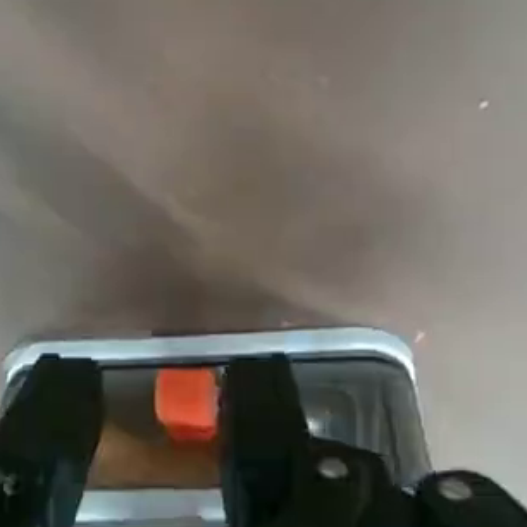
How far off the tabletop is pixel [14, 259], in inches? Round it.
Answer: Its height is 0 inches.
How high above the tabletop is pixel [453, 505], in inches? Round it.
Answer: Its height is 3 inches.
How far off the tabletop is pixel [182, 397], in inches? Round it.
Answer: It's 1 inch up.
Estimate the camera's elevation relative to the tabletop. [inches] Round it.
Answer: The camera is at 5 inches.
